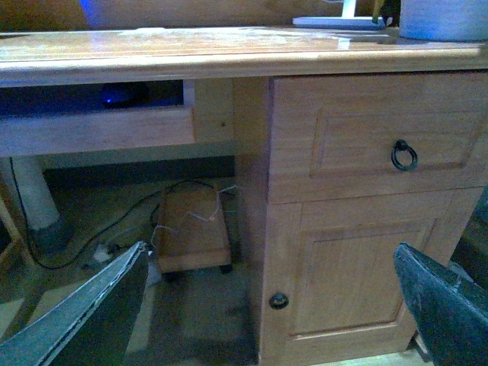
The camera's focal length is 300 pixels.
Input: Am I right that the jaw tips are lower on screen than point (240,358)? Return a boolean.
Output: False
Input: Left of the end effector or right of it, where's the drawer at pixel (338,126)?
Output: right
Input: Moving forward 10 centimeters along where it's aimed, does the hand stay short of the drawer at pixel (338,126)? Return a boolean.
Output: True
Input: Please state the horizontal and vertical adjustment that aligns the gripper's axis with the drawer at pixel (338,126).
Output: Right by 12.5 centimeters, down by 7.2 centimeters
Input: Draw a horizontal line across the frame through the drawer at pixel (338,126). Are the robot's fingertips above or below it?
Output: Below
